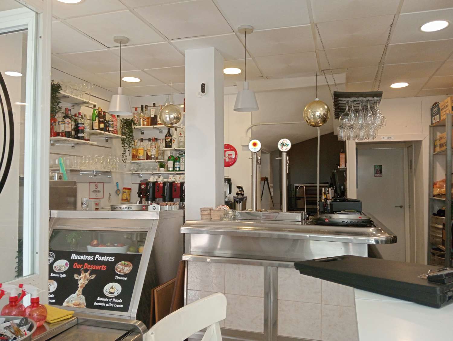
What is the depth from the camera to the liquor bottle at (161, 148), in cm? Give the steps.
Opposite edges: (161, 138), (161, 159)
True size parallel to the image plane ~ 27.6 cm
Size in pixels = 159 - 138 = 21 px
Focal length ~ 370 px
Distance = focal length * true size / size in pixels = 370 * 27.6 / 21 = 486.3 cm
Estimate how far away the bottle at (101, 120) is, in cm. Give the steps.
Opposite edges: (101, 108), (101, 130)
True size parallel to the image plane ~ 27.1 cm
Size in pixels = 130 - 108 = 22 px
Distance = focal length * true size / size in pixels = 370 * 27.1 / 22 = 455.8 cm
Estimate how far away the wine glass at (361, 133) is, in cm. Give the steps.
Opposite edges: (361, 125), (361, 140)
True size parallel to the image plane ~ 15.3 cm
Size in pixels = 140 - 125 = 15 px
Distance = focal length * true size / size in pixels = 370 * 15.3 / 15 = 377.4 cm
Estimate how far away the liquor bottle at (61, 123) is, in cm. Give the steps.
Opposite edges: (60, 113), (61, 136)
True size parallel to the image plane ~ 24.0 cm
Size in pixels = sqrt((61 - 60)**2 + (136 - 113)**2) = 23 px
Distance = focal length * true size / size in pixels = 370 * 24.0 / 23 = 386.1 cm
